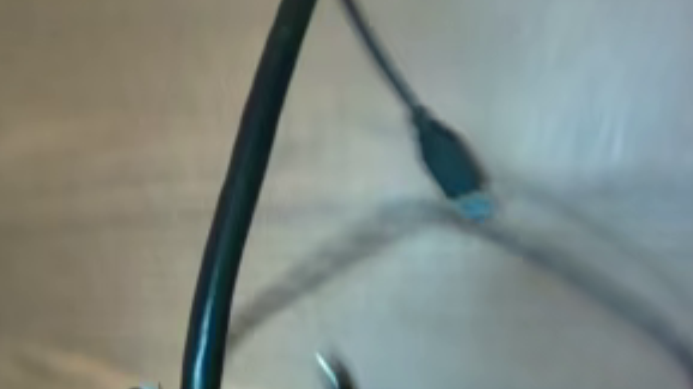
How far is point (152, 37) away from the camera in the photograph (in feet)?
1.347

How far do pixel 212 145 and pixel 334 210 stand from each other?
0.239 feet

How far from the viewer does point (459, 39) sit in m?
0.374

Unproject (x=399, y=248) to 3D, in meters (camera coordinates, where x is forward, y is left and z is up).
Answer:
(0.377, -0.023, -0.025)

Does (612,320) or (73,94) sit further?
(73,94)

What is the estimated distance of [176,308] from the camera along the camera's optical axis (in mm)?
400

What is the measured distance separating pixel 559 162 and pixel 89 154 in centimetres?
24.0

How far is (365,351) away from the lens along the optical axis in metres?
0.378

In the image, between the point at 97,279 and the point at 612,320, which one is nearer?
the point at 612,320

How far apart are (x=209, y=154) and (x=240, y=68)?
1.88 inches

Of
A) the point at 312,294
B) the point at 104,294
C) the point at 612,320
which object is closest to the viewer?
the point at 612,320

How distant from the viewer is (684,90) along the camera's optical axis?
1.160 feet

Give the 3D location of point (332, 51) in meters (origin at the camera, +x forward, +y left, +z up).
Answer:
(0.388, 0.008, 0.071)

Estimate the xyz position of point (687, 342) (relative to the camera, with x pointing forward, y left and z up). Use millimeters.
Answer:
(350, -136, -59)

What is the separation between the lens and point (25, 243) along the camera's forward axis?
42.2 cm

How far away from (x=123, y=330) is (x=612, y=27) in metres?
0.279

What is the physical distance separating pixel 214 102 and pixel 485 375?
18.5 cm

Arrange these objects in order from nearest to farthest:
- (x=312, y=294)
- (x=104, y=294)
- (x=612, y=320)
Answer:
1. (x=612, y=320)
2. (x=312, y=294)
3. (x=104, y=294)

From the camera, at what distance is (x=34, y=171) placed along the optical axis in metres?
0.423

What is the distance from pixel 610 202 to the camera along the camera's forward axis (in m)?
0.358

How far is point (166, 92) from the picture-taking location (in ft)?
1.336

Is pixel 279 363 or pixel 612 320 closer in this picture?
pixel 612 320

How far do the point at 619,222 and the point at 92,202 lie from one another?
0.260 m
